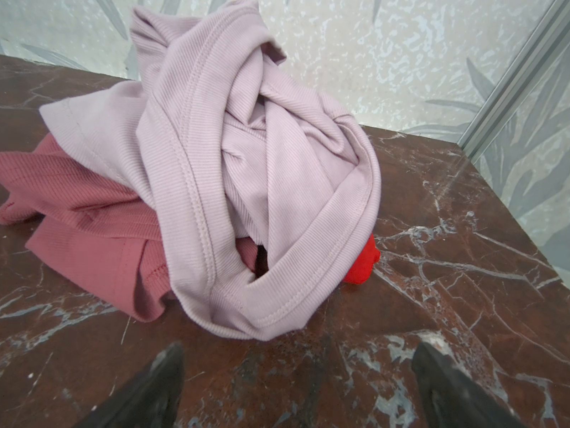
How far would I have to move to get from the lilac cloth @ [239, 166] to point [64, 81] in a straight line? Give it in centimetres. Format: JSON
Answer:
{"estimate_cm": 38.5}
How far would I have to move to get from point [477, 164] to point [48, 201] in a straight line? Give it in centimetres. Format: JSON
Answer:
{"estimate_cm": 58.1}
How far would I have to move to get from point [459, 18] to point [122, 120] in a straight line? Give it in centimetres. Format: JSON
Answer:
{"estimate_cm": 44.8}
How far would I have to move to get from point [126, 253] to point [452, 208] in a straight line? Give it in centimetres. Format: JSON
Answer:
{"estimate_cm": 34.0}
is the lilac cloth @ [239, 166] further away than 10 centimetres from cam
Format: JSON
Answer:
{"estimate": true}
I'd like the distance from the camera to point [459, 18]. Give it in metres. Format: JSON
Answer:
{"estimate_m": 0.336}
